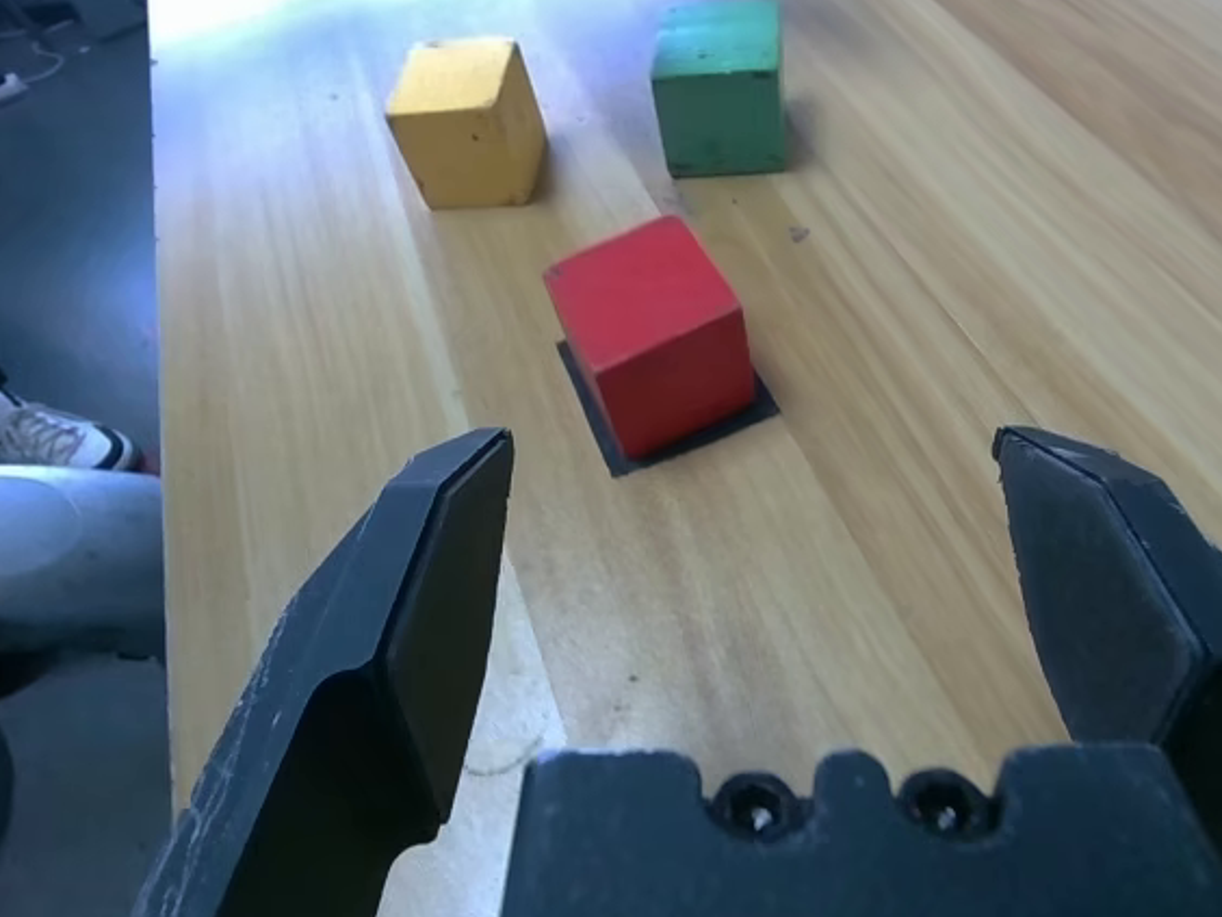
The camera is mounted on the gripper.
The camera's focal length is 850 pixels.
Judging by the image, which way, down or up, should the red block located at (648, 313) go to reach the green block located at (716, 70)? Up
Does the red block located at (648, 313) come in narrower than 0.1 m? Yes
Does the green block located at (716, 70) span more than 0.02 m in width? Yes
